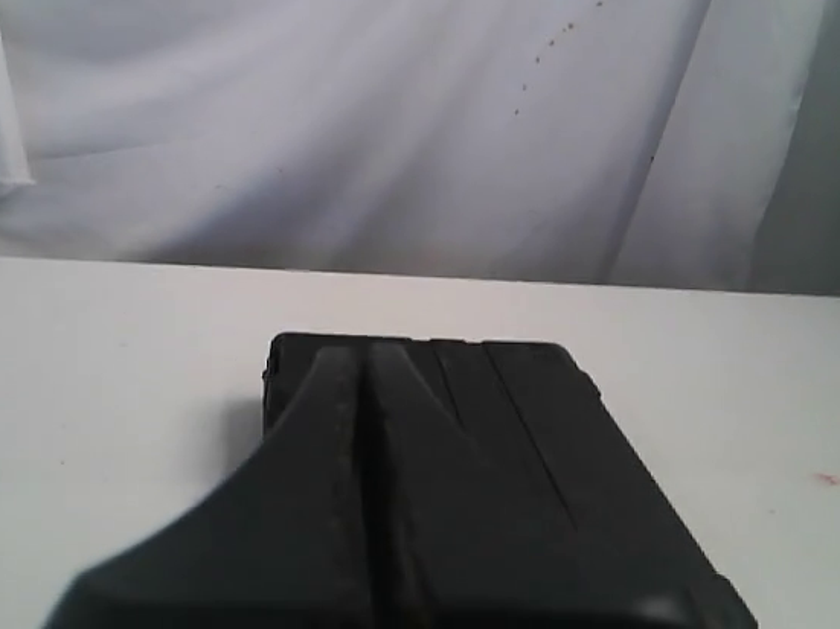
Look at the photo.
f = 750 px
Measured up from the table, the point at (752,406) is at 0.0 cm.
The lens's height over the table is 32.4 cm.
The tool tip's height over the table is 25.0 cm.
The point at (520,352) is 5.8 cm above the table.
